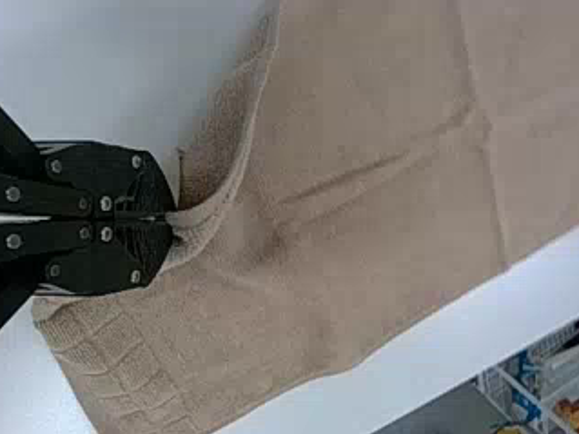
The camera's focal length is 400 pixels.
Q: closer to camera: point 349,64 or point 483,267?
A: point 349,64
Q: What is the distance between point 471,89 and point 78,68, measured point to point?
A: approx. 11.6 inches
Q: Depth of point 80,48 from the viewer?
A: approx. 9.5 inches
Q: 23 inches — is point 78,68 closer than that to the camera? Answer yes or no.
A: yes
Q: depth check: point 471,89 beyond point 80,93? Answer yes or no.
A: yes
Q: How far from the camera would you say point 120,35 is?
A: approx. 9.6 inches
Q: I want to know how far point 349,64 is from point 80,93.
A: approx. 7.2 inches
Q: What distance separates point 120,35 from point 483,267?
A: approx. 14.9 inches
